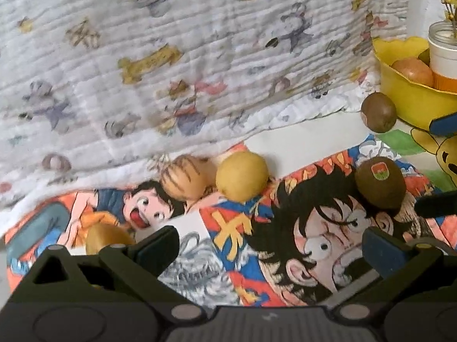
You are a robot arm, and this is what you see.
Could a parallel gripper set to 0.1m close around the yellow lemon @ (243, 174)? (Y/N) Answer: Y.
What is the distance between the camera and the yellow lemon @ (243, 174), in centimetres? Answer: 30.8cm.
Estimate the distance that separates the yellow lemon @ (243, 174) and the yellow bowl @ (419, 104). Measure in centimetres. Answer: 27.3cm.
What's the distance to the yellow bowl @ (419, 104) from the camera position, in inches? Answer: 14.7in.
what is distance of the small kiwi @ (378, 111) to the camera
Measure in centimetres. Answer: 39.5cm.
